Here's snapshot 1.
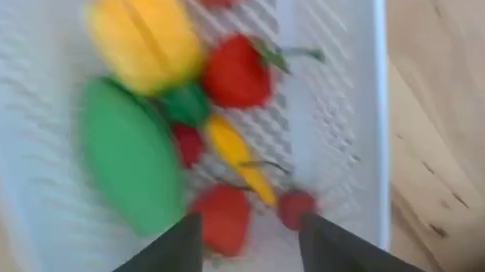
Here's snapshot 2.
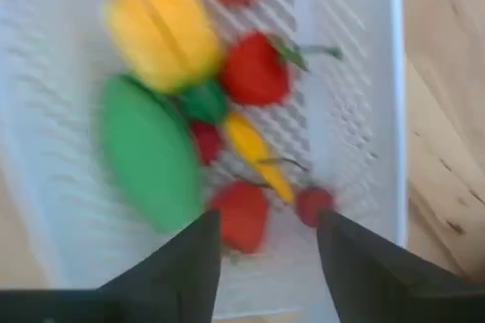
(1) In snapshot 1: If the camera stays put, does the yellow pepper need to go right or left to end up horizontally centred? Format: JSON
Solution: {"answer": "right"}
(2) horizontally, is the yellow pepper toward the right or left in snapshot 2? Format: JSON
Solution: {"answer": "left"}
